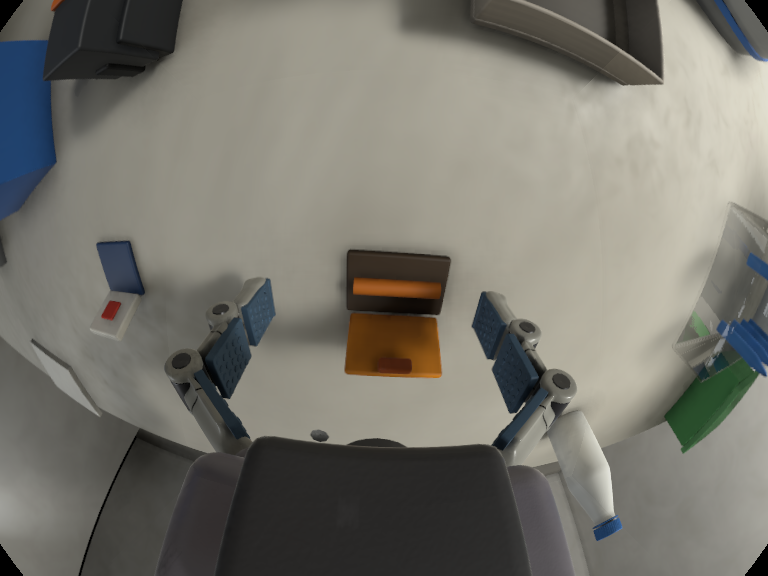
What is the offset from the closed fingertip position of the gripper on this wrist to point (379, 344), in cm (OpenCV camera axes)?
(0.2, 2.5, 1.5)

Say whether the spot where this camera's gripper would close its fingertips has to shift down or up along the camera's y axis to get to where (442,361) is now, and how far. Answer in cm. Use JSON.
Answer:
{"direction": "down", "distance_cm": 4.8}

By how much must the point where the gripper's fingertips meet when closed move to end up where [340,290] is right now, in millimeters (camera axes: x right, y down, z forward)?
(-23, -6, 32)

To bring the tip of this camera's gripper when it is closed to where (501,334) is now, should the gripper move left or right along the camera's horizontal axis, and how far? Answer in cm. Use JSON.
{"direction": "right", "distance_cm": 5.7}

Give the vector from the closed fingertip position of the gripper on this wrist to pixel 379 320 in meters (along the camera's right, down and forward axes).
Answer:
(0.002, 0.012, 0.026)

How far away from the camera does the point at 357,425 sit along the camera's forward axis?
0.247 metres

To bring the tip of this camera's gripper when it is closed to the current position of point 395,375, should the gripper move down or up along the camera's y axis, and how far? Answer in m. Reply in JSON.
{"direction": "down", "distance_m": 0.040}

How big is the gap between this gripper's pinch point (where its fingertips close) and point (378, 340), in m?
0.028

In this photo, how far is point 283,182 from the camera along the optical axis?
137mm

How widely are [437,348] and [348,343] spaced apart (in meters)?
0.051

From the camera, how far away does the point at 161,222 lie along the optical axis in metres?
0.144

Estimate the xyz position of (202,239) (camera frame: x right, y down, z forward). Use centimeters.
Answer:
(-11.8, -3.1, 15.2)

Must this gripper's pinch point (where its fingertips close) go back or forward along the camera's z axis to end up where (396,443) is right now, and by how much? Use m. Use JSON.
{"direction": "back", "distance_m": 0.108}

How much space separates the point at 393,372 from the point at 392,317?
3.7cm

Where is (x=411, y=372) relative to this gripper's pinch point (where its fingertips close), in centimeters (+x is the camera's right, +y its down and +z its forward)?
(1.9, 3.8, 0.5)

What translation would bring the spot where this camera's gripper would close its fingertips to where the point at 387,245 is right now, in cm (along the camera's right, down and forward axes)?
(0.6, -3.2, 1.7)

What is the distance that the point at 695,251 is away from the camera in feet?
0.495

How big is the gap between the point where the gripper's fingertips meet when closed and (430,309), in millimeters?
47

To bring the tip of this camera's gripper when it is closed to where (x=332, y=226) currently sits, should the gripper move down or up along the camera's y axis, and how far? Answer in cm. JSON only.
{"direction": "up", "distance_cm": 4.2}

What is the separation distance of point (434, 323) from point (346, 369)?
0.197 feet
